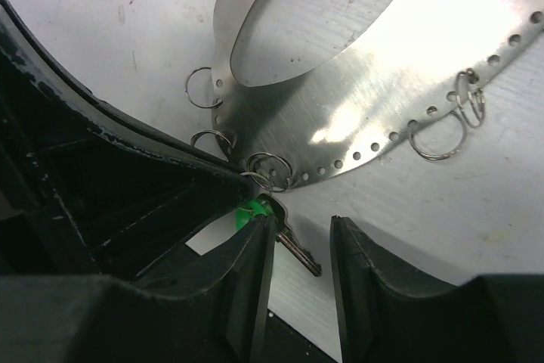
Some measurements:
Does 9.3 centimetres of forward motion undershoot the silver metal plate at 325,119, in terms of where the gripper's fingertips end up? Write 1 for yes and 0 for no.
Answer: 0
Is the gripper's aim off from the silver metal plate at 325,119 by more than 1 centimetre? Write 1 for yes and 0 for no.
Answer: 1
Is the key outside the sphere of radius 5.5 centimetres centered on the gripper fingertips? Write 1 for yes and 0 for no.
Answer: 0
